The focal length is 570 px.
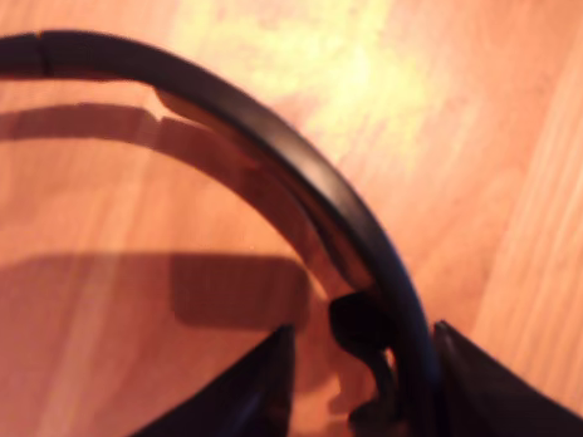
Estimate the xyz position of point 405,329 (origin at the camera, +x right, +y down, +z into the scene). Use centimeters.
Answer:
(2.0, 1.9, 9.7)

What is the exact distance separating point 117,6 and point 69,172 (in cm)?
4.0

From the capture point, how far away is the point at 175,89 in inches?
3.65

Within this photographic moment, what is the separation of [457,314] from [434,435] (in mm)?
49

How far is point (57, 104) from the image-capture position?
0.136 m

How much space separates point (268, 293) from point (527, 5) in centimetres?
9.6

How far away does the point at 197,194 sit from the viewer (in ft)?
0.452

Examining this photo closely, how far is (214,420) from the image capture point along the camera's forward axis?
0.090 metres

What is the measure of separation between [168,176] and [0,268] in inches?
1.70

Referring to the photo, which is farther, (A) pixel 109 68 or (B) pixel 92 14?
(B) pixel 92 14

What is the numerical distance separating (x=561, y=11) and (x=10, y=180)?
0.452 feet

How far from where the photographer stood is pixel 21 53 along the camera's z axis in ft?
0.313

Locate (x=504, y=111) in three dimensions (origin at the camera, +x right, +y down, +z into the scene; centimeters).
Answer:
(5.3, -2.7, 13.8)

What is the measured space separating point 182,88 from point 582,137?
0.102 m

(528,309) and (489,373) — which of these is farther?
(528,309)

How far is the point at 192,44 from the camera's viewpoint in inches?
5.34

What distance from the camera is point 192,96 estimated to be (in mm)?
92

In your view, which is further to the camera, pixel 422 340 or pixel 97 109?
pixel 97 109

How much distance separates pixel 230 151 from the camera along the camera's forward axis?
13.7 centimetres

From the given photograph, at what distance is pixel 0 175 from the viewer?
0.448ft

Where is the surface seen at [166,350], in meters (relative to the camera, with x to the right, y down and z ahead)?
(-0.030, 0.032, 0.140)
